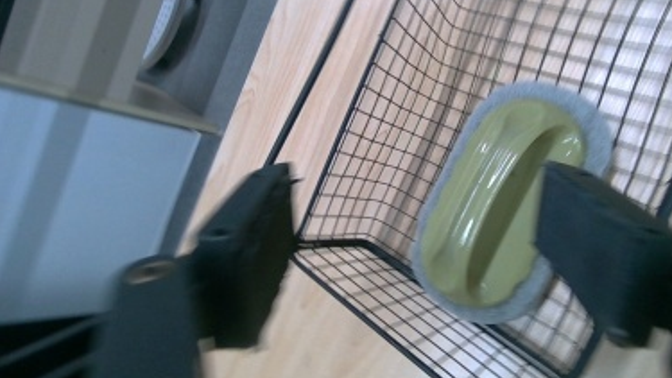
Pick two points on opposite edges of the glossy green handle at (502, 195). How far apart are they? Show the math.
Actual size ~ 11.4 cm
Opposite edges: (451, 299), (548, 103)
Size in the image = sqrt((548 - 451)**2 + (299 - 103)**2) = 219 px
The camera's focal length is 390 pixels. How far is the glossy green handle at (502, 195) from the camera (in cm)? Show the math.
Distance = focal length * actual size / size in the image = 390 * 11.4 / 219 = 20.3 cm
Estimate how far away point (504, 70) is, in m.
0.25
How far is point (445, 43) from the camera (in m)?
0.27
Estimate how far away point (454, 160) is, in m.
0.23
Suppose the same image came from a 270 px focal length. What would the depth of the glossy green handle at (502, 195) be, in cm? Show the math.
Distance = focal length * actual size / size in the image = 270 * 11.4 / 219 = 14.1 cm
